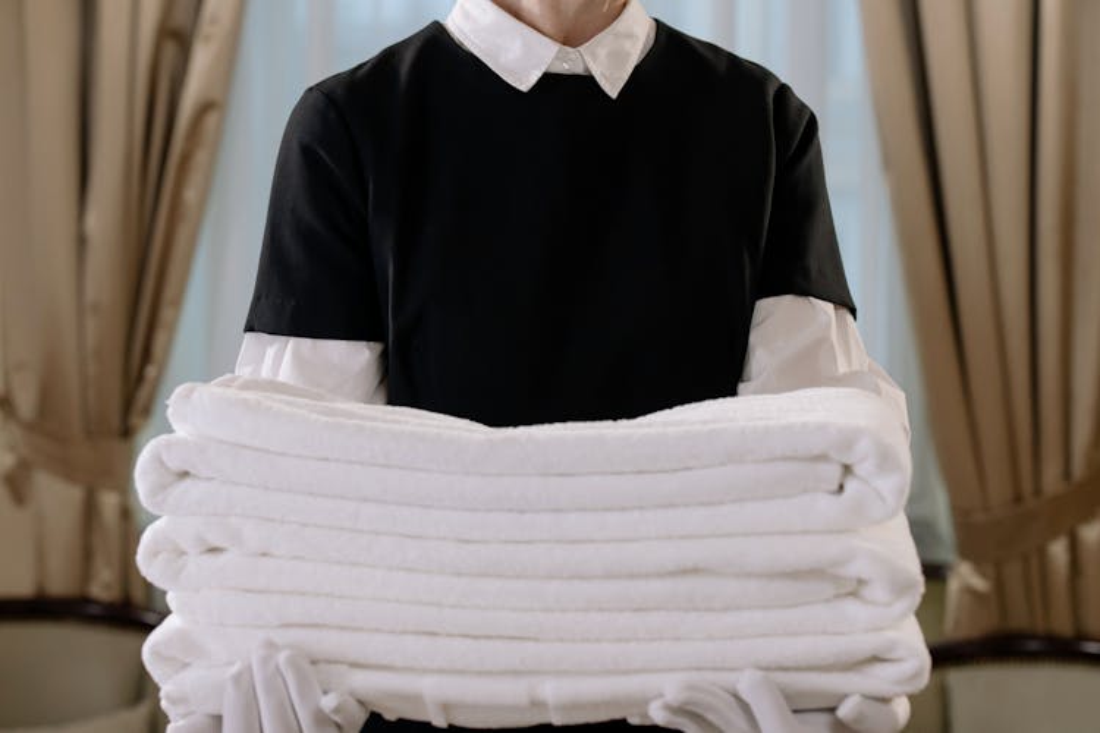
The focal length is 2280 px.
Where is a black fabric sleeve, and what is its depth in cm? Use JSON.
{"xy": [317, 233], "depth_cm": 183.5}
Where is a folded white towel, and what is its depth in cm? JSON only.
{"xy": [643, 556], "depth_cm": 144.5}
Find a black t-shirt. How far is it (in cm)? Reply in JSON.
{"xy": [544, 226], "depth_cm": 187.0}
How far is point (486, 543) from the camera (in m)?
1.454
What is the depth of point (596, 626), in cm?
145.5
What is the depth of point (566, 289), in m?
1.864
